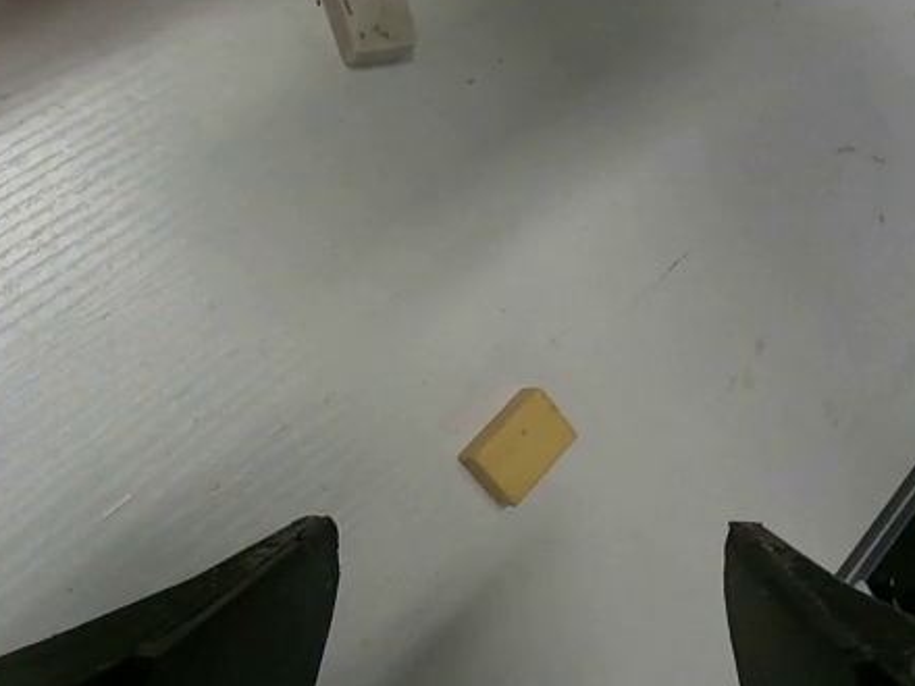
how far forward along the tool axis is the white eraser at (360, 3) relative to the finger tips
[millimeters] 154
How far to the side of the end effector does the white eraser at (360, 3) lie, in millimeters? left 50
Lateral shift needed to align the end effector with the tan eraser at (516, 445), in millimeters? left 7
